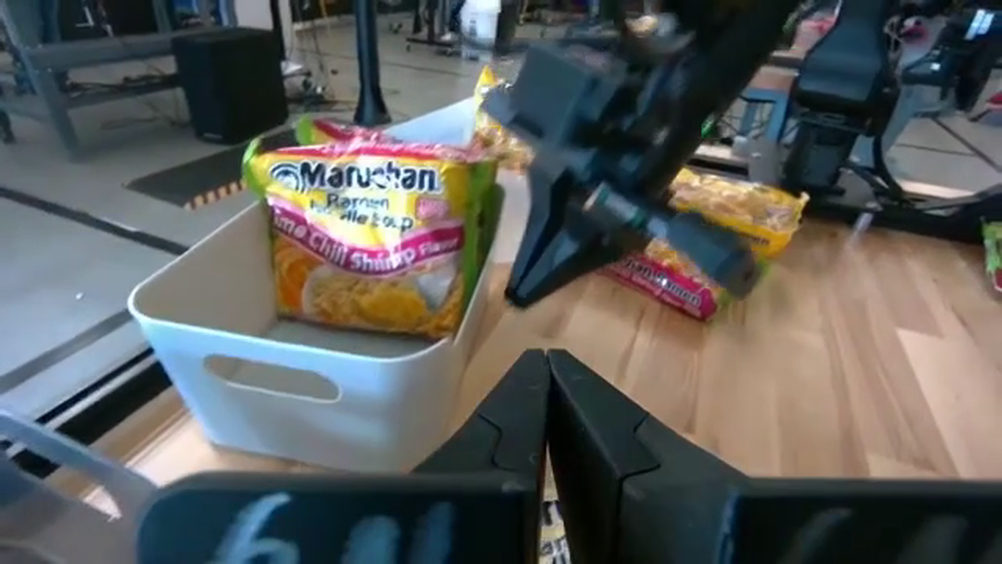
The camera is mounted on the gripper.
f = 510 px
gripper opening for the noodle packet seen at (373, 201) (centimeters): 12
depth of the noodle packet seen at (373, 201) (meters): 0.28
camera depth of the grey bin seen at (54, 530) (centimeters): 19
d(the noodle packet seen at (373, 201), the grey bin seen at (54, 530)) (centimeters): 19
